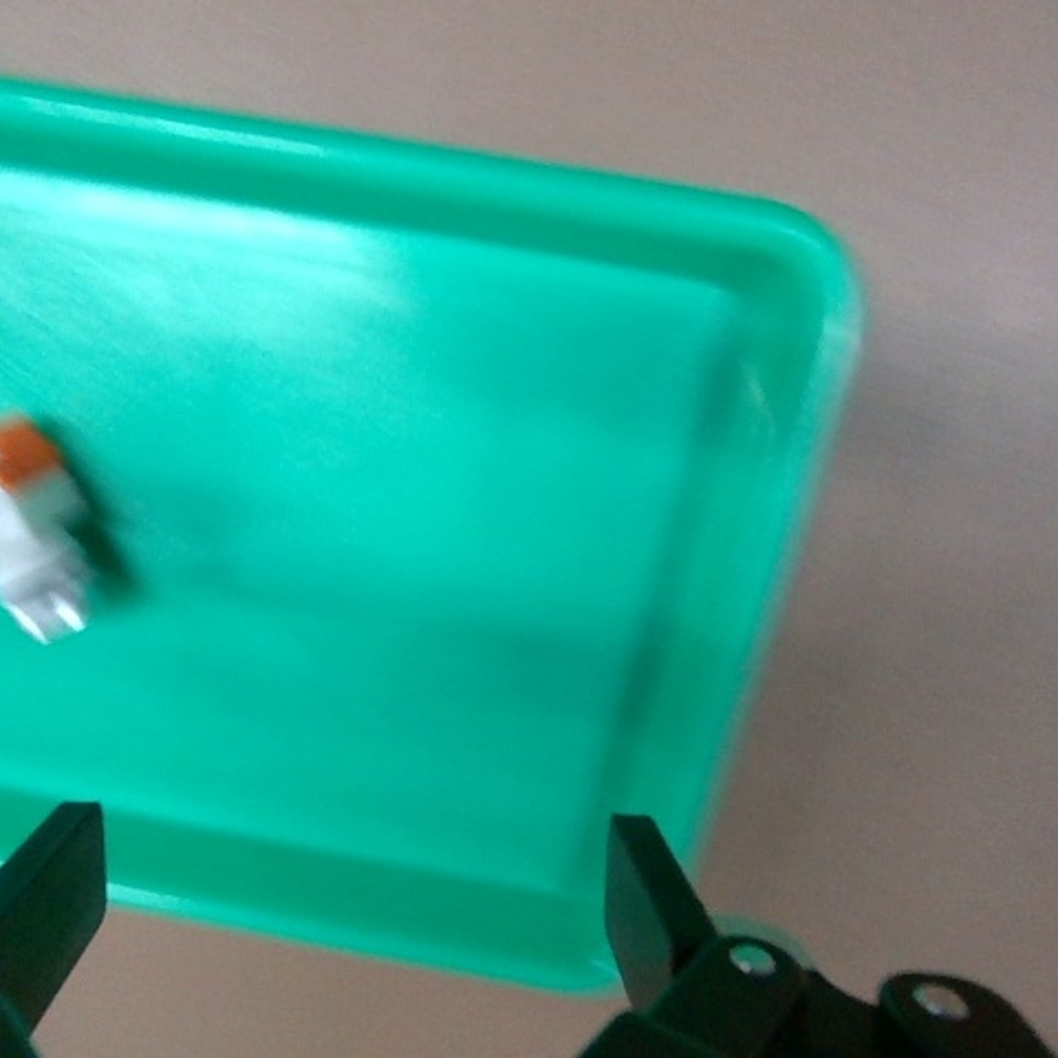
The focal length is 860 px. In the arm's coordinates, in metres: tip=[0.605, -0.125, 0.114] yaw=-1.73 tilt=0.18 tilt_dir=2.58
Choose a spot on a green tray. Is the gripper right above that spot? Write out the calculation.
Green tray: pixel (444, 435)
Going straight down, the gripper lands at: (404, 636)
Error right in the picture ~ 0.014 m
Error up in the picture ~ 0.066 m
Picture right, in the arm's axes = (cos(yaw), sin(yaw)) = (cos(-1.73), sin(-1.73)) = (-0.159, -0.987)
Picture up, in the arm's axes = (-sin(yaw), cos(yaw)) = (0.987, -0.159)
Move = error right * picture right + error up * picture up = 0.014 * (-0.159, -0.987) + 0.066 * (0.987, -0.159) = (0.063, -0.024) m
Goal = tip + move = (0.605, -0.125) + (0.063, -0.024) = (0.668, -0.149) m
Distance to move = sqrt(0.063**2 + (-0.024)**2) = 0.067 m
Lined up (within 0.02 m)? 0.067 >= 0.02, so no
